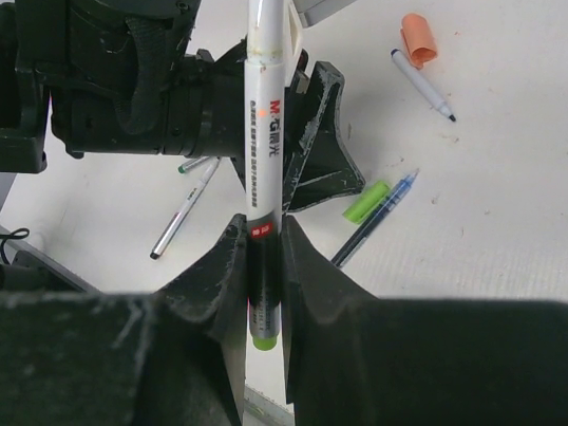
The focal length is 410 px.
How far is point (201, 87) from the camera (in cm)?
22.9
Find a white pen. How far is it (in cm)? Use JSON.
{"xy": [419, 81], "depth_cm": 33.4}
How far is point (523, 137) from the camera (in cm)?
28.3
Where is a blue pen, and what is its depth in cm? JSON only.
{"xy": [402, 187], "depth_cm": 31.7}
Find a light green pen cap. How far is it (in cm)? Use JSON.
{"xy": [375, 196], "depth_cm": 32.4}
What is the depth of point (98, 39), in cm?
16.1
